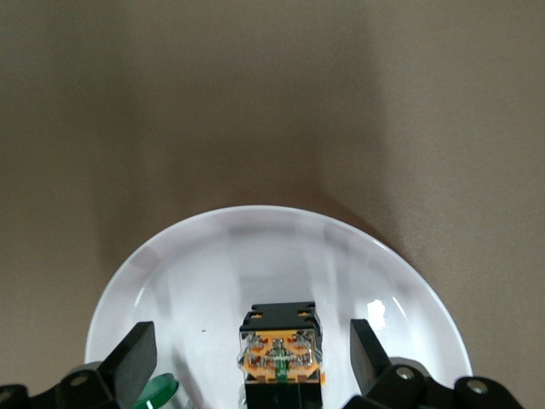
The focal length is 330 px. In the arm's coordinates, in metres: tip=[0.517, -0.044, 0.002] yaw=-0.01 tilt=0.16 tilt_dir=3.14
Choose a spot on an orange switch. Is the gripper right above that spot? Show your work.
Orange switch: at (281, 353)
Where the gripper would land: (252, 325)
Gap right in the image ≈ 0.018 m
Gap up in the image ≈ 0.003 m
Image right, in the arm's axes = (cos(yaw), sin(yaw)) = (cos(-0.01), sin(-0.01)) = (1.000, -0.010)
Image up, in the arm's axes = (-sin(yaw), cos(yaw)) = (0.010, 1.000)
Move = gap right × image right + gap up × image up = 0.018 × (1.000, -0.010) + 0.003 × (0.010, 1.000) = (0.018, 0.003) m
Goal = tip + move = (0.517, -0.044) + (0.018, 0.003) = (0.535, -0.041) m
Distance to move = √(0.018² + 0.003²) = 0.018 m
Lined up (within 0.02 m)? 0.018 < 0.02, so yes
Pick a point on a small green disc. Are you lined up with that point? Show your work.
Small green disc: at (153, 391)
Where the gripper would land: (252, 325)
Gap right in the image ≈ -0.045 m
Gap up in the image ≈ -0.026 m
Image right, in the arm's axes = (cos(yaw), sin(yaw)) = (cos(-0.01), sin(-0.01)) = (1.000, -0.010)
Image up, in the arm's axes = (-sin(yaw), cos(yaw)) = (0.010, 1.000)
Move = gap right × image right + gap up × image up = -0.045 × (1.000, -0.010) + (-0.026) × (0.010, 1.000) = (-0.045, -0.026) m
Goal = tip + move = (0.517, -0.044) + (-0.045, -0.026) = (0.472, -0.070) m
Distance to move = √((-0.045)² + (-0.026)²) = 0.052 m
Lined up (within 0.02 m)? 0.052 ≥ 0.02, so no
